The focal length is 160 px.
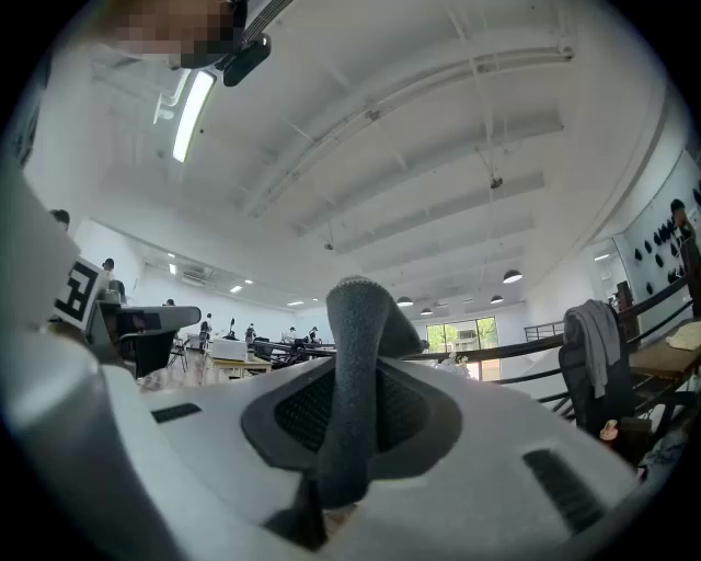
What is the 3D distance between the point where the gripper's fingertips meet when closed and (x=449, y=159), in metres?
3.095

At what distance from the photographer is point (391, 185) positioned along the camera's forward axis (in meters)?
2.614

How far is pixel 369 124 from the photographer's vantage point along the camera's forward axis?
160.6 cm

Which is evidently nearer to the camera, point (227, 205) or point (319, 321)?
point (227, 205)

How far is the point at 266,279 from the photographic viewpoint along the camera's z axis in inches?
143.83

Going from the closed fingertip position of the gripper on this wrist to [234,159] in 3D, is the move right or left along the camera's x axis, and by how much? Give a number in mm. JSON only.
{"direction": "left", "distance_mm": 1822}

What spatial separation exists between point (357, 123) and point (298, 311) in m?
6.590

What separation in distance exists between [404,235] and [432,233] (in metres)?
0.742

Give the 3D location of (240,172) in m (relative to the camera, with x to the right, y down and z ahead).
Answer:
(-1.861, -1.723, 2.189)

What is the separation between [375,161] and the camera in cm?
230.3

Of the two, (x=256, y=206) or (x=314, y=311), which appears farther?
(x=314, y=311)

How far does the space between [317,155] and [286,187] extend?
32.77 inches

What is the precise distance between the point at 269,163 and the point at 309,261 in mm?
2768

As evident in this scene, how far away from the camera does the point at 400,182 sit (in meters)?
2.536

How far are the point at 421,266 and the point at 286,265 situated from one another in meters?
4.294

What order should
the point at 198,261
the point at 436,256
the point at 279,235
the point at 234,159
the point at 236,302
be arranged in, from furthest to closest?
the point at 236,302 → the point at 436,256 → the point at 279,235 → the point at 198,261 → the point at 234,159

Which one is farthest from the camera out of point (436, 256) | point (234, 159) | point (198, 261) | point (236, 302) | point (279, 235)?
point (236, 302)

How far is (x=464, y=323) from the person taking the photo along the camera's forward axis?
5.936 metres

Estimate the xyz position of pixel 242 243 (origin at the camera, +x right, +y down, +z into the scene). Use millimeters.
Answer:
(-2415, -707, 3236)

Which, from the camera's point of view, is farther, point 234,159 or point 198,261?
point 198,261

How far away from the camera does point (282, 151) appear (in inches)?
78.37

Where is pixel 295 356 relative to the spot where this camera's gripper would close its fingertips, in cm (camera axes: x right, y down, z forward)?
(-58.8, 79.2, 147.5)

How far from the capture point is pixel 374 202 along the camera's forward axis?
3209mm

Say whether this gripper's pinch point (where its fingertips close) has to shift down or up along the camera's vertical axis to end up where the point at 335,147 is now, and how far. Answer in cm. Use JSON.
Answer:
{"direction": "up", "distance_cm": 180.3}

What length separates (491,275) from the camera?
5.156m

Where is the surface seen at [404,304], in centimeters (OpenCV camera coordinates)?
(159.6, 85.7, 485.6)

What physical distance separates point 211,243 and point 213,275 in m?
4.076
